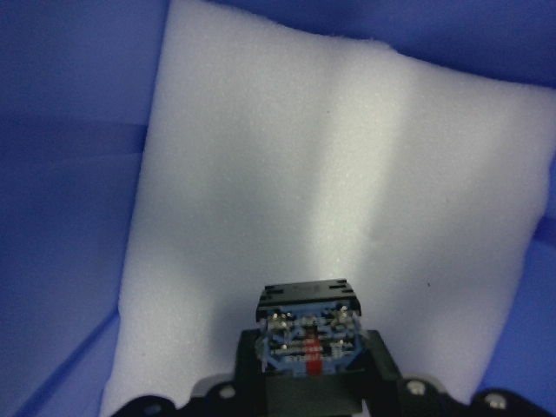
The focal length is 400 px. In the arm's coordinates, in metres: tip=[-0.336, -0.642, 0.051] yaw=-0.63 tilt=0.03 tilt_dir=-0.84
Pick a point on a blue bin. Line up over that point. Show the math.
Blue bin: pixel (80, 60)
Going straight down, the gripper lands at: (309, 355)
Gap right in the image ~ -0.064 m
Gap up in the image ~ 0.104 m
Image right, in the arm's axes = (cos(yaw), sin(yaw)) = (cos(-0.63), sin(-0.63)) = (0.808, -0.589)
Image up, in the arm's axes = (-sin(yaw), cos(yaw)) = (0.589, 0.808)
Move = gap right * image right + gap up * image up = -0.064 * (0.808, -0.589) + 0.104 * (0.589, 0.808) = (0.010, 0.122) m
New position = tip + move = (-0.336, -0.642) + (0.010, 0.122) = (-0.326, -0.520) m
Distance to move = sqrt(0.010**2 + 0.122**2) = 0.122 m
Lined up before the move (within 0.02 m)? 0.122 >= 0.02, so no
